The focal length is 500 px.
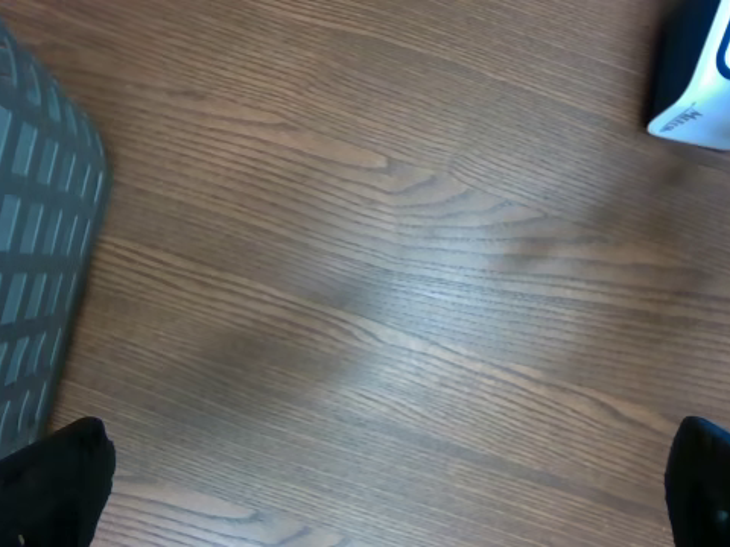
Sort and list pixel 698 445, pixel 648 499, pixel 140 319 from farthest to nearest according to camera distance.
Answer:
pixel 648 499 → pixel 140 319 → pixel 698 445

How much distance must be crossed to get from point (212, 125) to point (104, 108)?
0.080m

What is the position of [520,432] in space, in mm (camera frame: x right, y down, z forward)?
(121, 124, 383)

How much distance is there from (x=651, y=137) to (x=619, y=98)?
0.041 m

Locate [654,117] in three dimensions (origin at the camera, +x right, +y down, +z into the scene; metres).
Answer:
(0.224, -0.121, 0.382)

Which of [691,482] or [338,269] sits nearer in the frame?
[691,482]

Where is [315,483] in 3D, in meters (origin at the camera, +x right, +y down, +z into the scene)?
(-0.037, 0.159, 0.369)

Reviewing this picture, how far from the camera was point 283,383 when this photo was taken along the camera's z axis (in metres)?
0.370

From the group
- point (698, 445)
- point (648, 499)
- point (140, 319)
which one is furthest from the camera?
point (648, 499)

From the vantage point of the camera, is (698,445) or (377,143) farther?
(377,143)

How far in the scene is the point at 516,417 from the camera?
1.257 ft

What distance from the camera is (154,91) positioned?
0.368m

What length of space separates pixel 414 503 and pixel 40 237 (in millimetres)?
309

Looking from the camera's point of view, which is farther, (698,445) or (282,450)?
(282,450)

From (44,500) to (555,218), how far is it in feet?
1.246

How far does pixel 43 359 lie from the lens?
29.8cm

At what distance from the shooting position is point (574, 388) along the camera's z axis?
387mm

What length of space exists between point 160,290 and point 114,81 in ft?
0.528

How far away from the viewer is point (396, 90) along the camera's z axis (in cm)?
38.3

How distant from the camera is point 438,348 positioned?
1.245 ft

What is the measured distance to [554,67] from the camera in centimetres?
39.4

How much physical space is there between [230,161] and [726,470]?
1.153 ft

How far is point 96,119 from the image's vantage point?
364 millimetres
